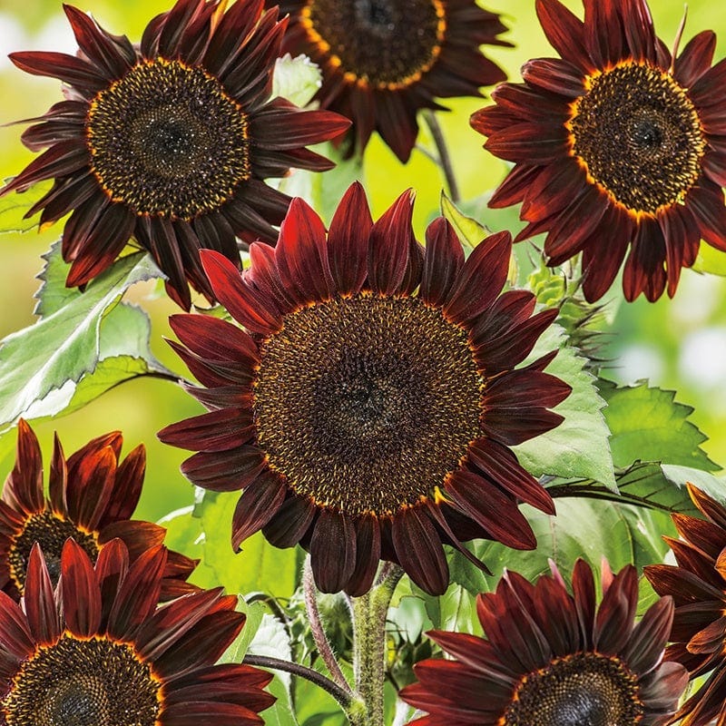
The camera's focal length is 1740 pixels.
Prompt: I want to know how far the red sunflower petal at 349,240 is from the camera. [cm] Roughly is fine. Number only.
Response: 64

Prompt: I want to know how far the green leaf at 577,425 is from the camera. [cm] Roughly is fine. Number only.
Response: 67

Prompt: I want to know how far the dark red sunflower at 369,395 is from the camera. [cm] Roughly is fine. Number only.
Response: 65

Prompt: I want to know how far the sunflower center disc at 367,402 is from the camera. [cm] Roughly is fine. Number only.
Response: 65

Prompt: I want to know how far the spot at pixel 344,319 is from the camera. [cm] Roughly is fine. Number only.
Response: 65

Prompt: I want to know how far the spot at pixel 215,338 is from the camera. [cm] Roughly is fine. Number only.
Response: 65

